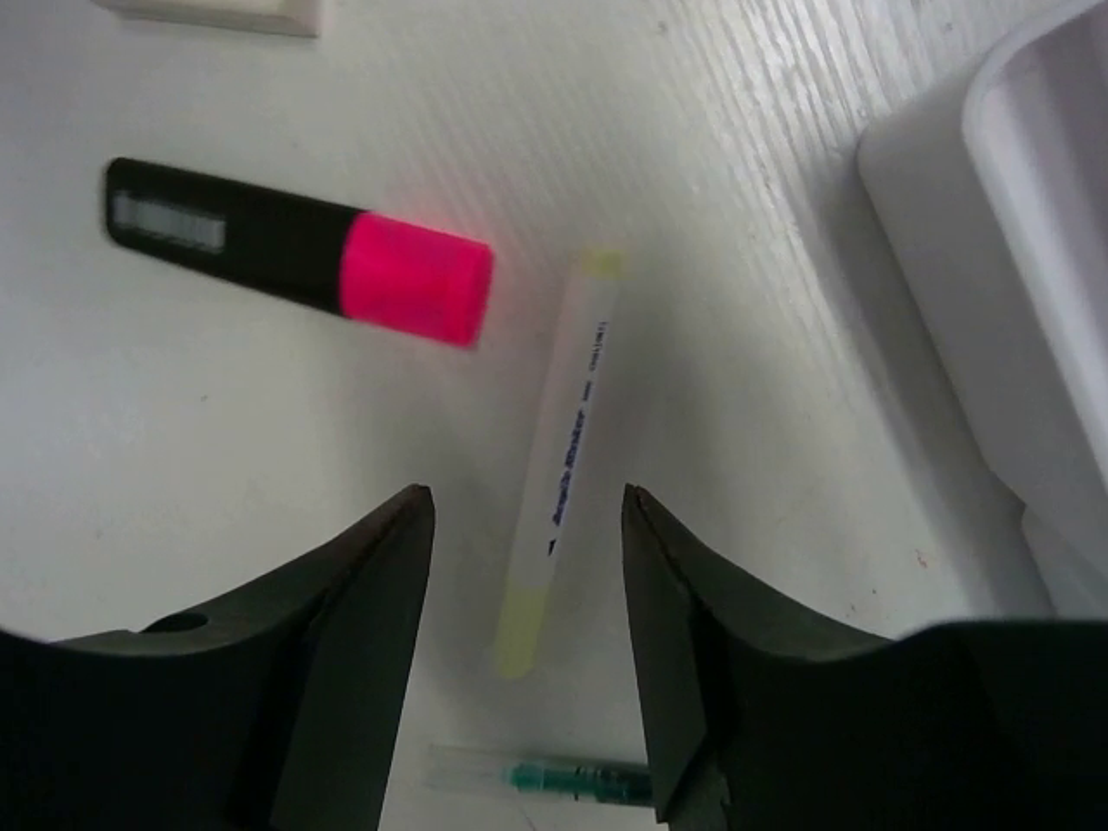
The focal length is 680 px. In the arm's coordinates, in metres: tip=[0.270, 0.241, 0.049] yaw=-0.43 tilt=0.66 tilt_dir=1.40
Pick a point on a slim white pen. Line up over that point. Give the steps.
Slim white pen: at (558, 464)
Where the gripper would land: (556, 454)
Offset right in the picture ≈ 0.000 m
Offset up in the picture ≈ -0.003 m
Picture right, in the arm's axes = (cos(yaw), sin(yaw)) = (cos(-0.43), sin(-0.43)) = (0.909, -0.417)
Picture up, in the arm's axes = (-sin(yaw), cos(yaw)) = (0.417, 0.909)
Move = offset right · picture right + offset up · picture up = 0.000 · (0.909, -0.417) + (-0.003) · (0.417, 0.909) = (-0.001, -0.003) m
New position = tip + move = (0.270, 0.241) + (-0.001, -0.003) = (0.269, 0.238) m
Length of the move = √((-0.001)² + (-0.003)²) = 0.003 m
Lined up already (within 0.02 m)? 0.003 < 0.02, so yes
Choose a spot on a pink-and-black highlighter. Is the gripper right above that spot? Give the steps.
Pink-and-black highlighter: at (295, 243)
Where the gripper would land: (556, 454)
Offset right in the picture ≈ -0.062 m
Offset up in the picture ≈ 0.054 m
Picture right, in the arm's axes = (cos(yaw), sin(yaw)) = (cos(-0.43), sin(-0.43)) = (0.909, -0.417)
Picture up, in the arm's axes = (-sin(yaw), cos(yaw)) = (0.417, 0.909)
Move = offset right · picture right + offset up · picture up = -0.062 · (0.909, -0.417) + 0.054 · (0.417, 0.909) = (-0.034, 0.075) m
New position = tip + move = (0.270, 0.241) + (-0.034, 0.075) = (0.236, 0.316) m
Length of the move = √((-0.034)² + 0.075²) = 0.082 m
Lined up (within 0.02 m)? 0.082 ≥ 0.02, so no
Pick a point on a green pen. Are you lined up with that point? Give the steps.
Green pen: at (554, 779)
Where the gripper would land: (556, 454)
Offset right in the picture ≈ 0.001 m
Offset up in the picture ≈ -0.107 m
Picture right, in the arm's axes = (cos(yaw), sin(yaw)) = (cos(-0.43), sin(-0.43)) = (0.909, -0.417)
Picture up, in the arm's axes = (-sin(yaw), cos(yaw)) = (0.417, 0.909)
Move = offset right · picture right + offset up · picture up = 0.001 · (0.909, -0.417) + (-0.107) · (0.417, 0.909) = (-0.044, -0.098) m
New position = tip + move = (0.270, 0.241) + (-0.044, -0.098) = (0.226, 0.143) m
Length of the move = √((-0.044)² + (-0.098)²) = 0.107 m
Lined up (within 0.02 m)? 0.107 ≥ 0.02, so no
